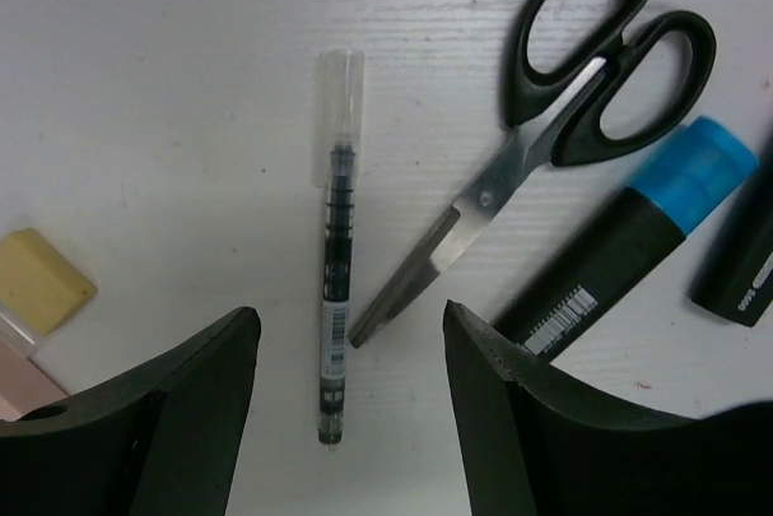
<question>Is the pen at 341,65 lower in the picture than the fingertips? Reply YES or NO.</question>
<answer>NO.</answer>
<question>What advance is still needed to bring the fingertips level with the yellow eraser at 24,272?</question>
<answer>~2.2 cm.</answer>
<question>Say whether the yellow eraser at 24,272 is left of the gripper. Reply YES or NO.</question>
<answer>YES.</answer>
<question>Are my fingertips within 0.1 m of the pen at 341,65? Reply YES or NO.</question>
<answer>YES.</answer>
